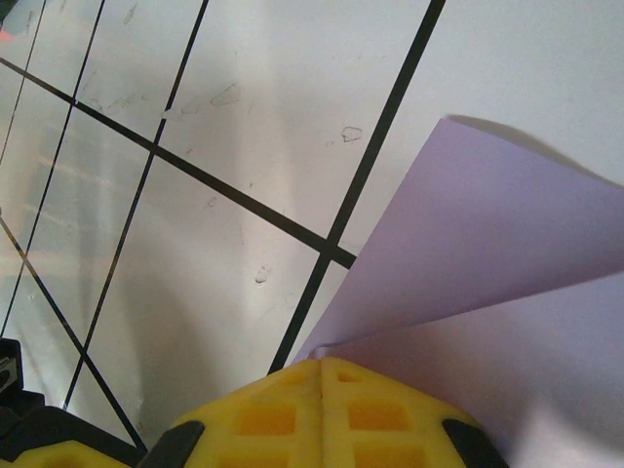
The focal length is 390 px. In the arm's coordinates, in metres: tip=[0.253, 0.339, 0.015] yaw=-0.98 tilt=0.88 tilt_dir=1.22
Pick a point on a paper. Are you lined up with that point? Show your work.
Paper: at (487, 253)
Spot straight below the gripper: (332, 377)
Offset right in the image ≈ 0.039 m
Offset up in the image ≈ 0.027 m
Image right, in the arm's axes = (cos(yaw), sin(yaw)) = (cos(-0.98), sin(-0.98)) = (0.557, -0.830)
Image up, in the arm's axes = (-sin(yaw), cos(yaw)) = (0.830, 0.557)
Move = offset right × image right + offset up × image up = 0.039 × (0.557, -0.830) + 0.027 × (0.830, 0.557) = (0.044, -0.017) m
Goal = tip + move = (0.253, 0.339) + (0.044, -0.017) = (0.297, 0.322) m
Distance to move = √(0.044² + (-0.017)²) = 0.047 m
Lined up (within 0.02 m)? 0.047 ≥ 0.02, so no
